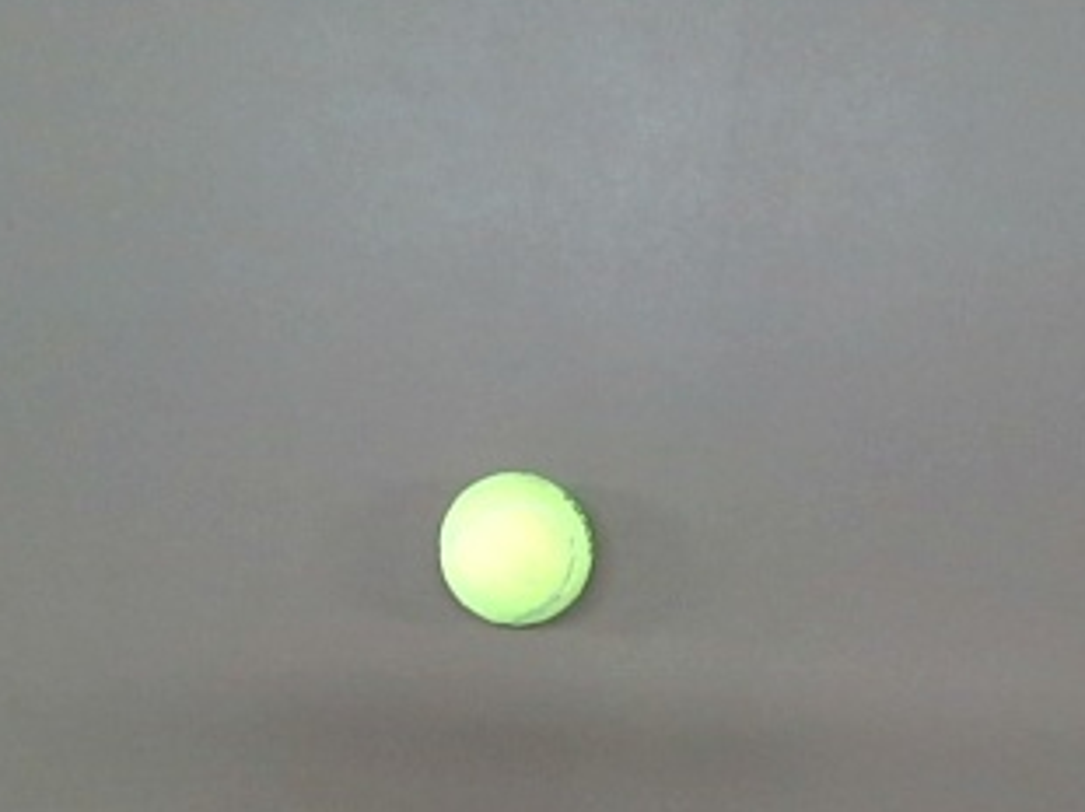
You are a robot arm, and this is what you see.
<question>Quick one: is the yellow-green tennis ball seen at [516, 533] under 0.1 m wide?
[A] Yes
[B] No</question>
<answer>A</answer>
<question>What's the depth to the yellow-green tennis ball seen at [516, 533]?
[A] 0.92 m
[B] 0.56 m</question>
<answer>B</answer>
